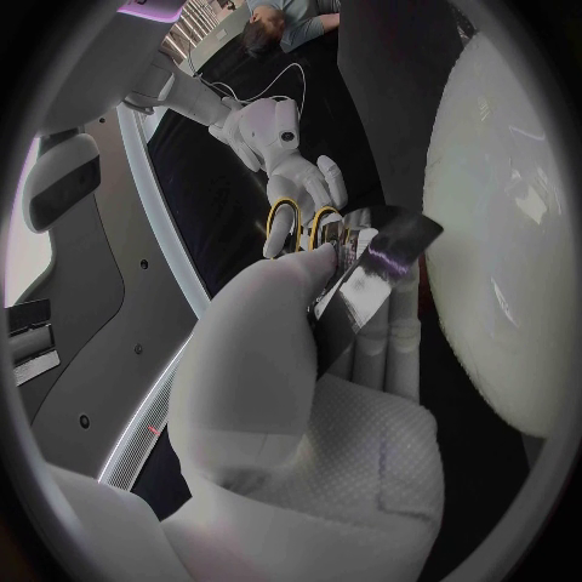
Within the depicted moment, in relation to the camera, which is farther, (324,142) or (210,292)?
(210,292)

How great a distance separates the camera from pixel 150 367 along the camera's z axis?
110.7cm

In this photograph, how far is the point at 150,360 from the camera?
1120mm

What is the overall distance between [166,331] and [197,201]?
1.023 meters

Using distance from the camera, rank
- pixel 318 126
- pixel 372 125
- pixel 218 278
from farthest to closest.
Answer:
pixel 218 278, pixel 318 126, pixel 372 125

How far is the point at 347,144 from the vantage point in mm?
850

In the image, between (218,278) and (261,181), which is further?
(218,278)

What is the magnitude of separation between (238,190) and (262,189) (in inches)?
8.39

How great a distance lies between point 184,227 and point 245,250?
2.346 feet

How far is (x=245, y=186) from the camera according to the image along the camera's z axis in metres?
1.173

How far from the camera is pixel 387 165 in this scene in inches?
15.88

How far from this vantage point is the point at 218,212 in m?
1.304

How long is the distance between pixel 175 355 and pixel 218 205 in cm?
123.2

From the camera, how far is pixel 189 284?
1525 millimetres

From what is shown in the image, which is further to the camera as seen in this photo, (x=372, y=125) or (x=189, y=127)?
(x=189, y=127)

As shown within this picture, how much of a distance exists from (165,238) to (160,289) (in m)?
0.404

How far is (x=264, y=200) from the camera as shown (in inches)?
47.25

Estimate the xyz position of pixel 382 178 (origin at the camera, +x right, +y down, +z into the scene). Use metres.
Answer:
(0.305, -0.310, 0.469)

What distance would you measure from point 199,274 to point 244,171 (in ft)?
3.393

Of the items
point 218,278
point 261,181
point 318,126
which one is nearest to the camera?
point 318,126

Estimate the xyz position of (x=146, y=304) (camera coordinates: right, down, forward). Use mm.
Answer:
(-1320, 97, 1127)

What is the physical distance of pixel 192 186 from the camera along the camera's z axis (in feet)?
3.990

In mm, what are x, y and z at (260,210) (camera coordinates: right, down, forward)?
(-266, -519, 1242)
